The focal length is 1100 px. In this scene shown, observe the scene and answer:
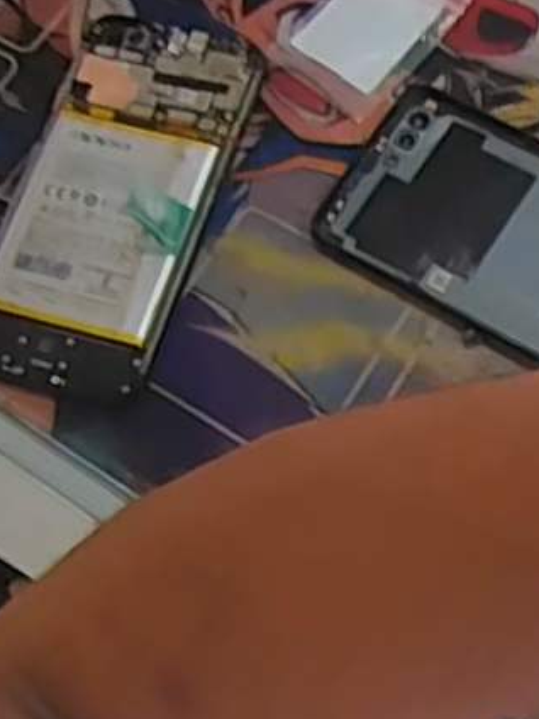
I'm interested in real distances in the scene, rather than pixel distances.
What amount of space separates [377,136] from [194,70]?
74mm

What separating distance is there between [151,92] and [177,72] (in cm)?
1.2

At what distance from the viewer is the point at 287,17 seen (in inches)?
17.13

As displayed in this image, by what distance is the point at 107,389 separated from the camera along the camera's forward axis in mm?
381

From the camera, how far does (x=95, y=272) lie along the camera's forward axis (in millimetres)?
392

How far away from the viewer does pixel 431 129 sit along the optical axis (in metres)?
0.406

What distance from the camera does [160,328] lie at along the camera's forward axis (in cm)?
38.8

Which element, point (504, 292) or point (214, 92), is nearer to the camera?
point (504, 292)

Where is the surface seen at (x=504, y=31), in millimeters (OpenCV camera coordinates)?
(89, -124, 417)

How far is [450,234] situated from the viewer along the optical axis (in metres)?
0.389

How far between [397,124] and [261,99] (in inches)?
2.06

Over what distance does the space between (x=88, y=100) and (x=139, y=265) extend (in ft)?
0.238

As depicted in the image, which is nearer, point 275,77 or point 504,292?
point 504,292

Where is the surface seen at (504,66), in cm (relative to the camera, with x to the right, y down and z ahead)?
(8.8, -11.0, 41.3)

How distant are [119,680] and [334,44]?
0.275 metres

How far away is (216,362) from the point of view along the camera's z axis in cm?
38.6

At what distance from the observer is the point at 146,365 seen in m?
0.383

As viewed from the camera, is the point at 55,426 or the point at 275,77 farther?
the point at 275,77

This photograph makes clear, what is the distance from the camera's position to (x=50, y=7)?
451 mm

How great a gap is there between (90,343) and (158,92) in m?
0.103

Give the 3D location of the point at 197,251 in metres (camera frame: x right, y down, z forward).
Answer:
(-0.025, -0.038, 0.397)
